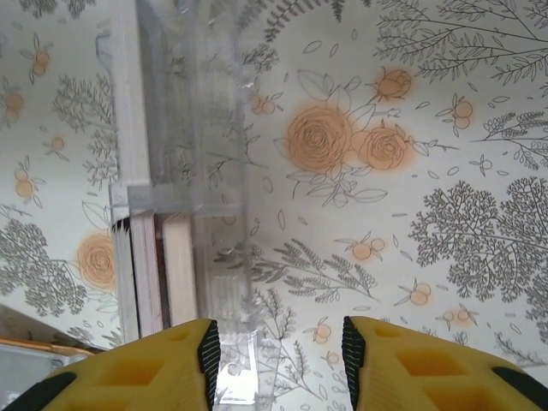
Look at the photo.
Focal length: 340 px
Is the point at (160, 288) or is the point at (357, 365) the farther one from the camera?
The point at (160, 288).
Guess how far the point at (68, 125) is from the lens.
0.230 m.
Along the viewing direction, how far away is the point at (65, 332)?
0.245 m.
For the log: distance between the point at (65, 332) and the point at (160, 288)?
0.153 m.
